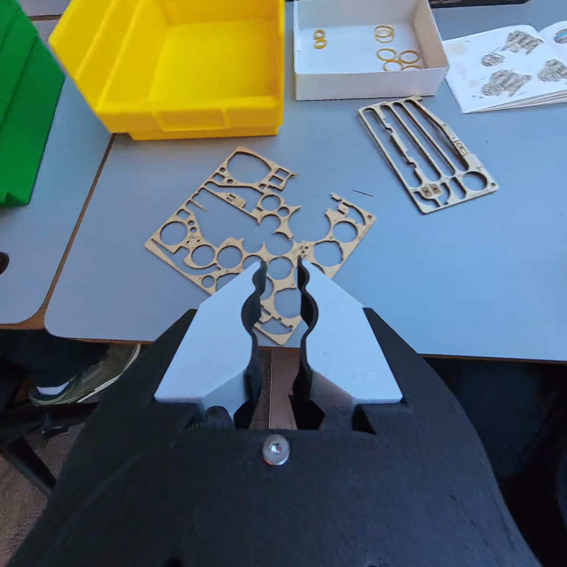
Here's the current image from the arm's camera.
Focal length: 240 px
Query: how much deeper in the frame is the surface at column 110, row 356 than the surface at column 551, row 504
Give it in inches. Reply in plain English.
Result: The distance from the camera to the surface at column 110, row 356 exceeds that to the surface at column 551, row 504 by 22.0 in.
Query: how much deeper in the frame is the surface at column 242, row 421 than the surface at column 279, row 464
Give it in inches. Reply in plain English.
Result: The distance from the camera to the surface at column 242, row 421 exceeds that to the surface at column 279, row 464 by 7.9 in.
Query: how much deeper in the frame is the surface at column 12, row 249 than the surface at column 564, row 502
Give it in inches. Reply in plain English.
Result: The distance from the camera to the surface at column 12, row 249 exceeds that to the surface at column 564, row 502 by 1.9 in.
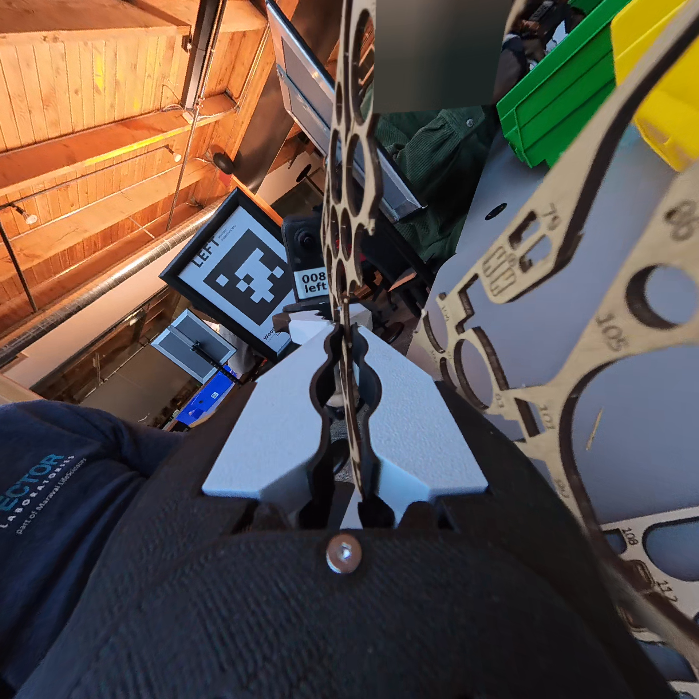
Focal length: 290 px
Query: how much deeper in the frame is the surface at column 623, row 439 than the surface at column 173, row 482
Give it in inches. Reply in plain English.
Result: The distance from the camera to the surface at column 623, row 439 exceeds that to the surface at column 173, row 482 by 2.7 in.
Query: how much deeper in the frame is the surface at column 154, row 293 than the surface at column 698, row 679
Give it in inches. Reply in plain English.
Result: The distance from the camera to the surface at column 154, row 293 exceeds that to the surface at column 698, row 679 by 192.5 in.
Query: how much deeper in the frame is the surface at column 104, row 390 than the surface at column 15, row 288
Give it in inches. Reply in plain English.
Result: The distance from the camera to the surface at column 104, row 390 exceeds that to the surface at column 15, row 288 by 41.7 in.
